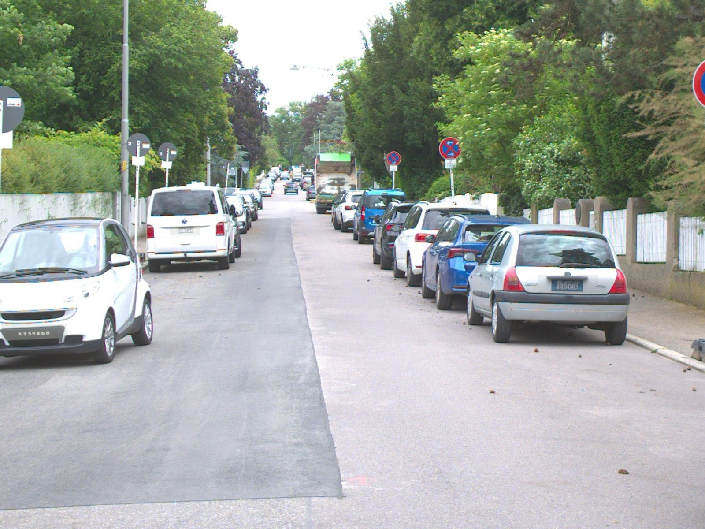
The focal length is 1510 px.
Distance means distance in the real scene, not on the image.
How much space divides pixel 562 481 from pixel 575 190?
90.1ft

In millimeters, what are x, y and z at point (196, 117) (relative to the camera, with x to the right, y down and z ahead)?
(-6117, -5741, 59121)

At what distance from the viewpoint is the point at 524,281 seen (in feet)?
58.4

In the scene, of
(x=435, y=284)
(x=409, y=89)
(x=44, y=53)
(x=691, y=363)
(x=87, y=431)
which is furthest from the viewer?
(x=409, y=89)

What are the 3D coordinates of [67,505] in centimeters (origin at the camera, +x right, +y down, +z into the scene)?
(-158, 133, 837)

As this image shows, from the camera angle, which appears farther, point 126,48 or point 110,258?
point 126,48

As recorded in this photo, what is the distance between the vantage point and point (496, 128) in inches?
1539

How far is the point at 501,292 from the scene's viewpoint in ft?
61.4

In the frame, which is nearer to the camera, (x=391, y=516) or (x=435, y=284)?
(x=391, y=516)

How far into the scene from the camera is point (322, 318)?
69.0 ft

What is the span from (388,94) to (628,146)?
160 ft

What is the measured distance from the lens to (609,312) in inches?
695

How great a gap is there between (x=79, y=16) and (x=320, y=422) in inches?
1652

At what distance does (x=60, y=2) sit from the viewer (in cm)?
5151

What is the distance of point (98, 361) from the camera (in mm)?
16335

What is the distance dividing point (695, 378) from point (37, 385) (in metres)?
6.40

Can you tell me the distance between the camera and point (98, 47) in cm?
5383

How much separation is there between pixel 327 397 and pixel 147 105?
41.2 meters

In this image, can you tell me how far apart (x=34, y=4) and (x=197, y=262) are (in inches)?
440

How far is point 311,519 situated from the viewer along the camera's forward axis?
786 centimetres

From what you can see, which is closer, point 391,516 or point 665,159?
point 391,516

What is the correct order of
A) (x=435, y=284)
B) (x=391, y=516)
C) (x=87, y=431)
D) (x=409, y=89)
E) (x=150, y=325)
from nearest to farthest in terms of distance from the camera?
(x=391, y=516) → (x=87, y=431) → (x=150, y=325) → (x=435, y=284) → (x=409, y=89)

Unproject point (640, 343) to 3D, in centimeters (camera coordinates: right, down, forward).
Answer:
(356, 97, 1864)
